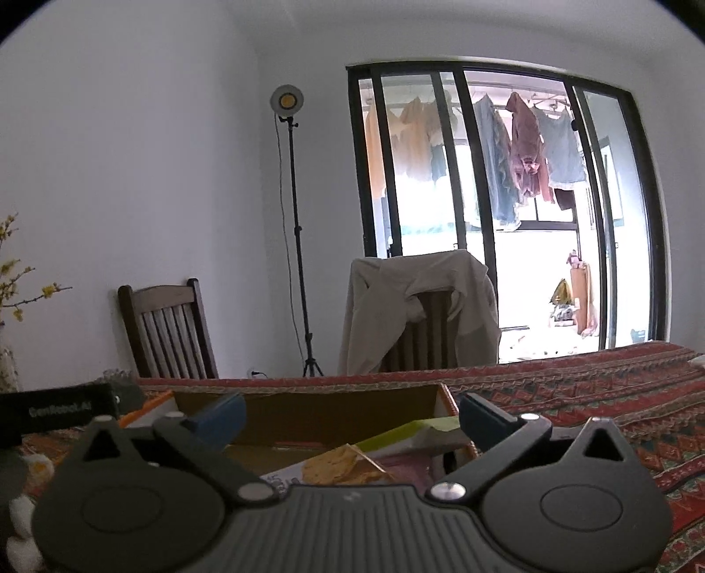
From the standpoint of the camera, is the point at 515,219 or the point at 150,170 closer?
the point at 150,170

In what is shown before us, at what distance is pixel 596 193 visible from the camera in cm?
168.1

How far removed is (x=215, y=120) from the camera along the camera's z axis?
1260mm

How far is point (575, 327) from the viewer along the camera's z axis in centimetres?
318.7

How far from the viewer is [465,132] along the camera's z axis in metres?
1.756

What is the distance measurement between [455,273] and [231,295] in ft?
3.272

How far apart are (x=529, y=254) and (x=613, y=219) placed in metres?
1.517

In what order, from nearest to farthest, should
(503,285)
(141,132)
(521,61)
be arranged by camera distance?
(141,132)
(521,61)
(503,285)

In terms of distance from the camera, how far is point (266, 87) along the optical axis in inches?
67.94

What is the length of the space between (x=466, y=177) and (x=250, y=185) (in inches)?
51.66

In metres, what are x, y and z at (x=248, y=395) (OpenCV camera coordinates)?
(-0.119, 0.088, 0.354)

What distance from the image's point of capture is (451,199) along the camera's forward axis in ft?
6.155

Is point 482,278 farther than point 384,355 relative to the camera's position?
No

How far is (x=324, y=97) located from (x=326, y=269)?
3.722ft

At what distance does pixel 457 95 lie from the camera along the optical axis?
174.9cm

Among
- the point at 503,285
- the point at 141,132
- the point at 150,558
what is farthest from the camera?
the point at 503,285

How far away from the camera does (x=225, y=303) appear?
1.397m

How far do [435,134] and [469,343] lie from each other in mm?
1512

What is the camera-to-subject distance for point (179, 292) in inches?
40.27

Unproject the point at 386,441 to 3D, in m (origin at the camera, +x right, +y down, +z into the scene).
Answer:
(0.023, 0.084, 0.213)

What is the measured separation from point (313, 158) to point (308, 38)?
1017 mm

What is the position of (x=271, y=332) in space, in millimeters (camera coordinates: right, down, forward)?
(-480, 83, 1875)
